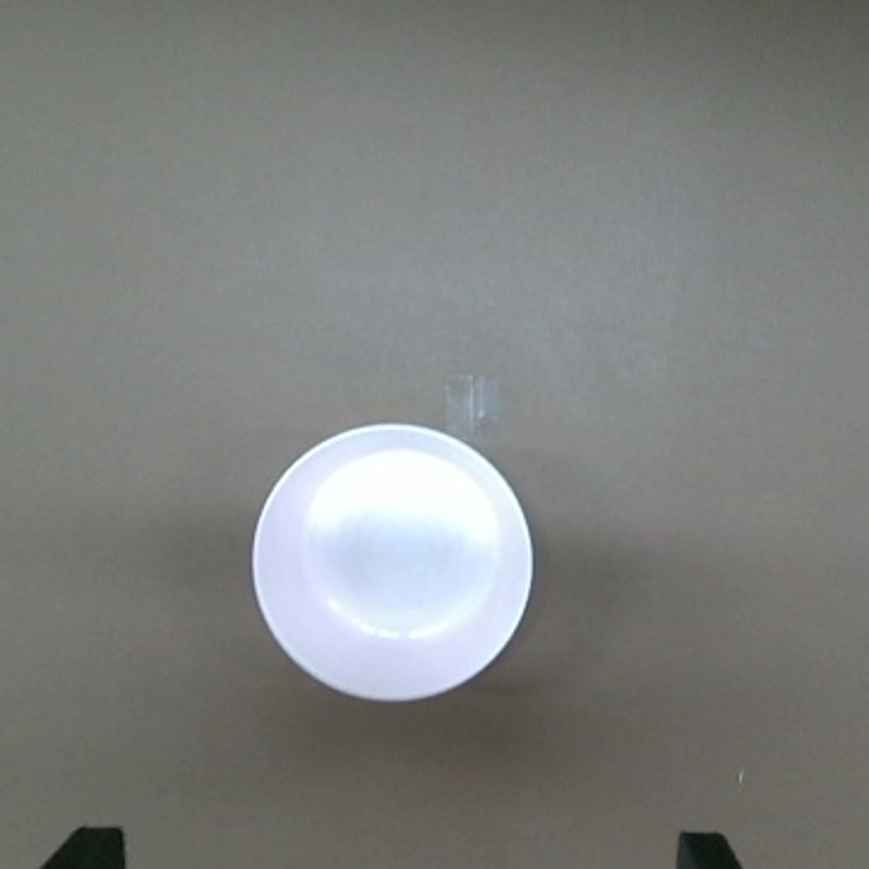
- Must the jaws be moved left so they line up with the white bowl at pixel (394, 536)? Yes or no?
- yes
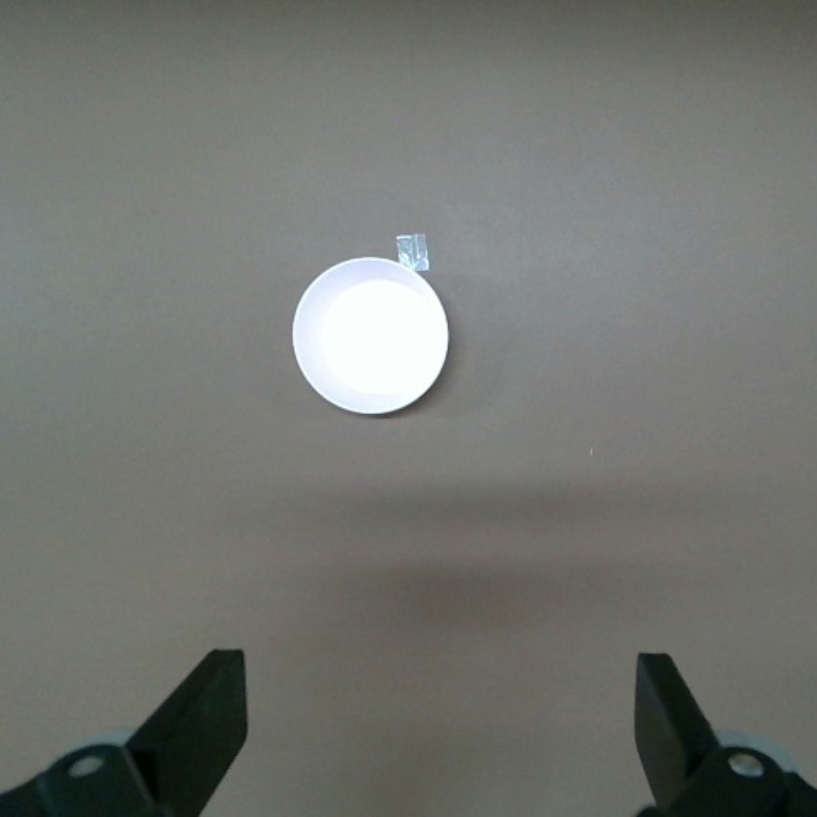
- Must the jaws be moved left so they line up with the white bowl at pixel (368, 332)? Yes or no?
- yes
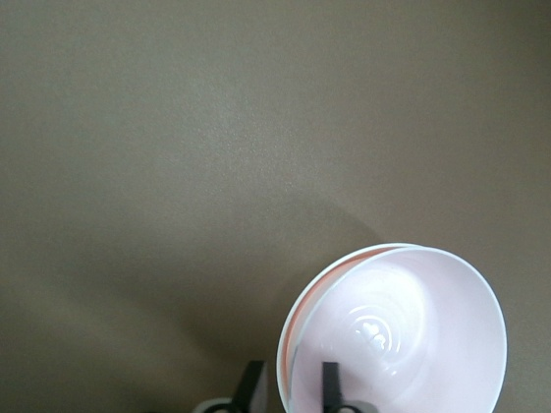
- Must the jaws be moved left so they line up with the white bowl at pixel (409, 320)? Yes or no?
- no
